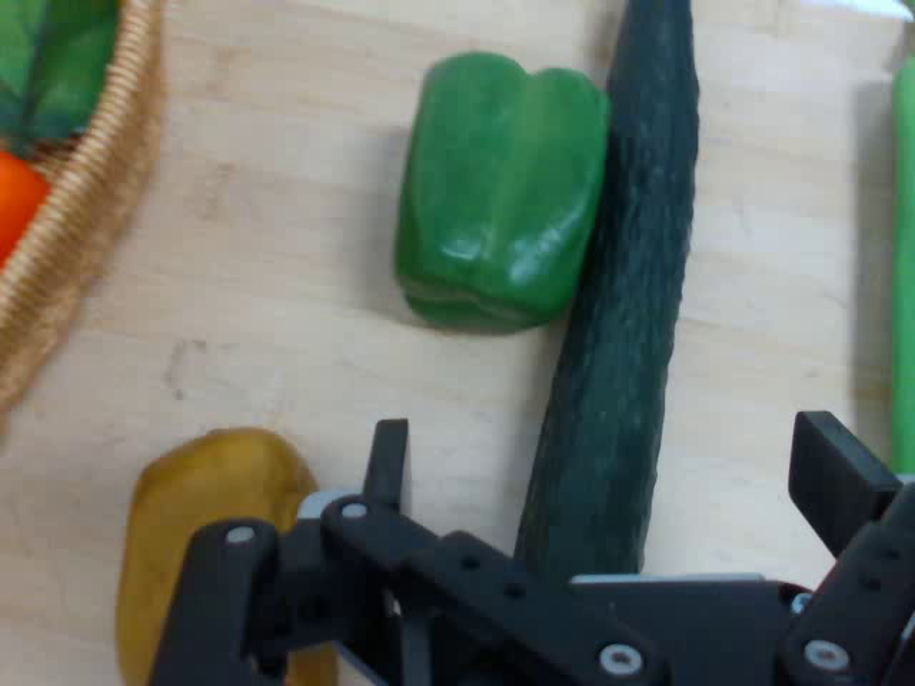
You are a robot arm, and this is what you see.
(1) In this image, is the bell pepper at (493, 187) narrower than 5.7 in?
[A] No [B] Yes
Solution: B
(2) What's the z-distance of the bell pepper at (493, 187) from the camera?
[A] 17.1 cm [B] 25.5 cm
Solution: B
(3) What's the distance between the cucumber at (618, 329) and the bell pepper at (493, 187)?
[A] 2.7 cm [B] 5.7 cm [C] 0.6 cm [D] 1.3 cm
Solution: B
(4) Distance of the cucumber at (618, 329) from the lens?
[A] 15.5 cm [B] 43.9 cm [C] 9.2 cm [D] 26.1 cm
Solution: D
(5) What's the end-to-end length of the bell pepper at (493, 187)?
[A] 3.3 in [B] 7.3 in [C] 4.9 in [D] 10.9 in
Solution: A
